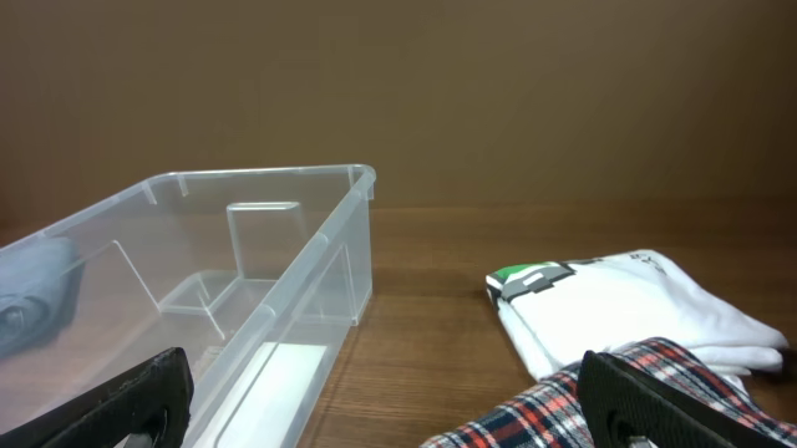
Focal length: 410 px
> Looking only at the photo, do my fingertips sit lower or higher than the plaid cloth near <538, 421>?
The fingertips are higher in the photo.
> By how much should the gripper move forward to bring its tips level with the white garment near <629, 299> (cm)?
20.9 centimeters or so.
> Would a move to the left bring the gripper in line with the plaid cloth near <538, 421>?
nope
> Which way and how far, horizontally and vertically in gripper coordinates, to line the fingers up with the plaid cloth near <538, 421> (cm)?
In the gripper's frame, pointing the fingers straight at the plaid cloth near <538, 421> calls for a shift of 7.8 centimeters to the right and 12.0 centimeters down.
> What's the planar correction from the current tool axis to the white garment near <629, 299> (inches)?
You'd move 7.7 inches to the right and 5.0 inches down.
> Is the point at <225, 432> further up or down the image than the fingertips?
The point at <225, 432> is further down in the image.
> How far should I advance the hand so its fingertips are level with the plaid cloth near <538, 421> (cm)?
The plaid cloth near <538, 421> is 8.4 centimeters ahead.
